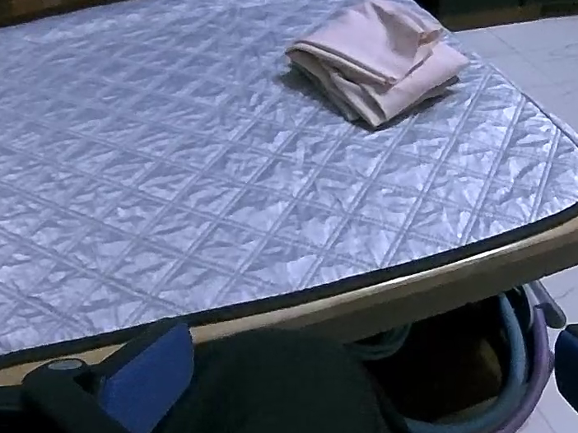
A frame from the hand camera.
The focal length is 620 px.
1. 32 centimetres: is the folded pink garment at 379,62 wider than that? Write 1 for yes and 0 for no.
0
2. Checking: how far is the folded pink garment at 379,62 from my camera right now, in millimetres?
Estimated at 657 millimetres.
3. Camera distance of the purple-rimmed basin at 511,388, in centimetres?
About 72.1 centimetres from the camera.
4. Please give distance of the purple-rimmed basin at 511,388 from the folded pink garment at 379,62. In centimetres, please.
About 42.0 centimetres, straight-line.
